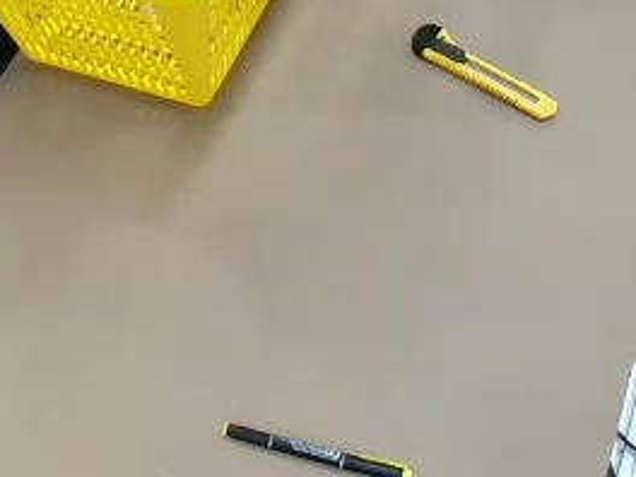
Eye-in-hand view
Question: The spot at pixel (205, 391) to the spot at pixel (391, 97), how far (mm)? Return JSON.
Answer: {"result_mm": 296}

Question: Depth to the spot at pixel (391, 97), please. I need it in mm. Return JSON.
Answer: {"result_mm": 737}

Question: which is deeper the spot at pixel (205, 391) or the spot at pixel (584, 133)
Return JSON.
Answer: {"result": "spot at pixel (584, 133)"}

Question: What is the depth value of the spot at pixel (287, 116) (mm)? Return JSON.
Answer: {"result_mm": 731}

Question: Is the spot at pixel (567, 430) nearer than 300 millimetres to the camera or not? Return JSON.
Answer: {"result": false}

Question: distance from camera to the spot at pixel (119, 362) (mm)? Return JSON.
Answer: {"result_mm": 632}

